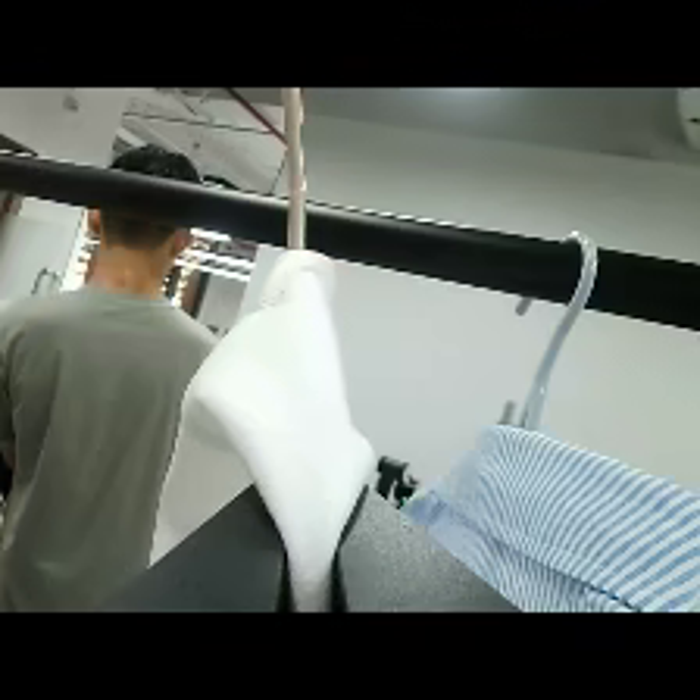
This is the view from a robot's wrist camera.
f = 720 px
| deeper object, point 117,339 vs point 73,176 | point 117,339 |
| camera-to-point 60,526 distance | 1.33 metres |
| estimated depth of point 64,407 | 1.33 metres |
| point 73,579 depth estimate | 1.33 metres |
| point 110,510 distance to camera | 1.35 metres |
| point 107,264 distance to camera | 1.46 metres |
